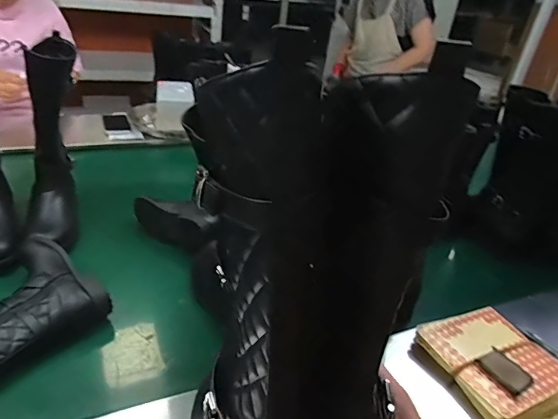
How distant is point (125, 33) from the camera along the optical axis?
223.0 centimetres

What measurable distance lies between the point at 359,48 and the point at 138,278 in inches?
60.11

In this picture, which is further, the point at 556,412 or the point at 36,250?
the point at 36,250

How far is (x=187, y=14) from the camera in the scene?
248.7 cm

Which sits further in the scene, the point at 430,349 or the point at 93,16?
the point at 93,16

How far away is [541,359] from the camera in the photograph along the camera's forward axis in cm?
67.3

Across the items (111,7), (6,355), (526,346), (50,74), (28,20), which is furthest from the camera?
(111,7)

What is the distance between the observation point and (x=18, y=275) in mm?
731

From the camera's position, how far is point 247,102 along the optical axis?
0.212 metres

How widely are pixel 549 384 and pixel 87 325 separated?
26.48 inches

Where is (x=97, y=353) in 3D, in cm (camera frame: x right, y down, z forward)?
(-27.9, 22.1, 67.0)

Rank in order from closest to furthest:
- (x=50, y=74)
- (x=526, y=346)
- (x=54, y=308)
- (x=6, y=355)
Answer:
(x=6, y=355) < (x=54, y=308) < (x=526, y=346) < (x=50, y=74)

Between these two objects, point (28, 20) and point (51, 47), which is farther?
point (28, 20)

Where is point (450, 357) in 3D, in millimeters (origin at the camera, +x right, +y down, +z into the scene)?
(247, 213, 646)

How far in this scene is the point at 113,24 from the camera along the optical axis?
221.3 centimetres

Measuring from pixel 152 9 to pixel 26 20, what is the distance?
968mm

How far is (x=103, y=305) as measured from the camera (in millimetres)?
669

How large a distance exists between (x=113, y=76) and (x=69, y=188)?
178.8cm

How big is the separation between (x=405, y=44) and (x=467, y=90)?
1.881 metres

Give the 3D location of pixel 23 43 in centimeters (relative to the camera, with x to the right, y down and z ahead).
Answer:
(-82.3, -53.3, 139.5)

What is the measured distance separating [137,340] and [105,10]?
2.013m

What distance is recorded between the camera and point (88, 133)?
128.7 centimetres

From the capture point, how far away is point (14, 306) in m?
0.617
